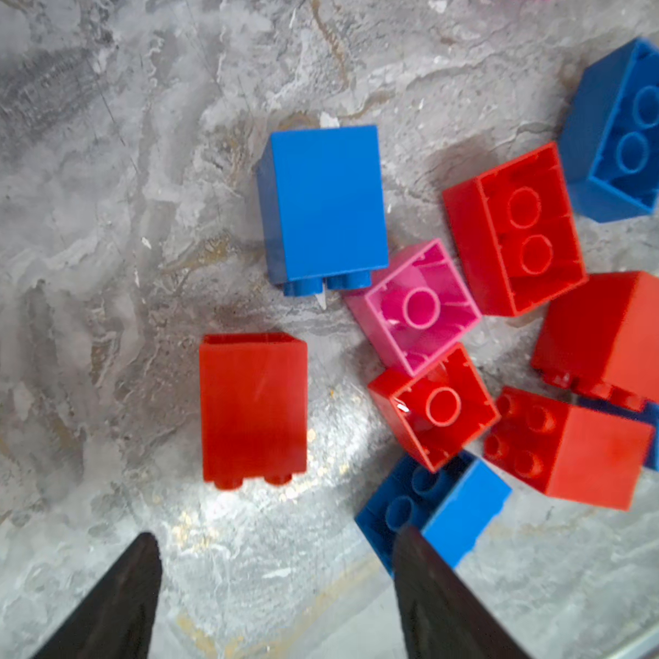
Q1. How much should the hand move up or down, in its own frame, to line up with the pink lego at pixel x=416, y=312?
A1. Up by 37mm

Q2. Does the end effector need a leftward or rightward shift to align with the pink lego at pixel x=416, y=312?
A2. Right

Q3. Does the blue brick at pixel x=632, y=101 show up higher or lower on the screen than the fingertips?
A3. Higher

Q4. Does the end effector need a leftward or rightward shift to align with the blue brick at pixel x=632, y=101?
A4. Right

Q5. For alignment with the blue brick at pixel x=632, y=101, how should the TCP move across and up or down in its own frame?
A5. Right by 130mm / up by 100mm

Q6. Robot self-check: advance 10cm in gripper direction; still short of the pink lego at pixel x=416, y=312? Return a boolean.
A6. False

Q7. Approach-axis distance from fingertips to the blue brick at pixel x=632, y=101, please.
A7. 91mm

